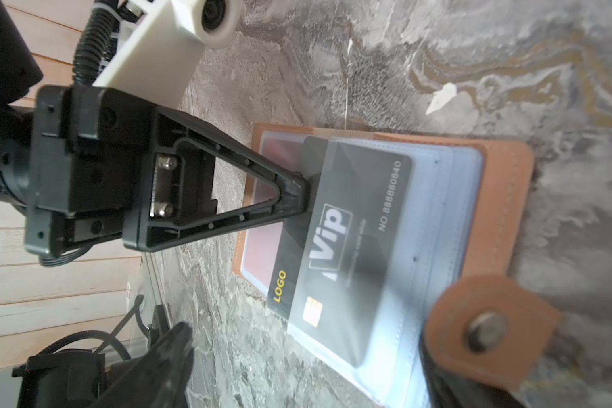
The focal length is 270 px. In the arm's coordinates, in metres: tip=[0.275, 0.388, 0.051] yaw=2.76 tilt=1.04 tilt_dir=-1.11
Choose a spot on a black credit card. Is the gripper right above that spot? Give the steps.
Black credit card: at (356, 237)
Where the gripper would land: (360, 321)
Offset right in the image ~ -0.001 m
Offset up in the image ~ 0.032 m
Image right, in the arm's axes = (cos(yaw), sin(yaw)) = (cos(2.76), sin(2.76)) = (-0.928, 0.372)
Image up, in the arm's axes = (-sin(yaw), cos(yaw)) = (-0.372, -0.928)
Move = offset right * image right + offset up * image up = -0.001 * (-0.928, 0.372) + 0.032 * (-0.372, -0.928) = (-0.011, -0.030) m
Goal = tip + move = (0.275, 0.388) + (-0.011, -0.030) = (0.264, 0.358) m
Distance to move = sqrt((-0.011)**2 + (-0.030)**2) = 0.032 m
Lined up (within 0.02 m)? 0.032 >= 0.02, so no
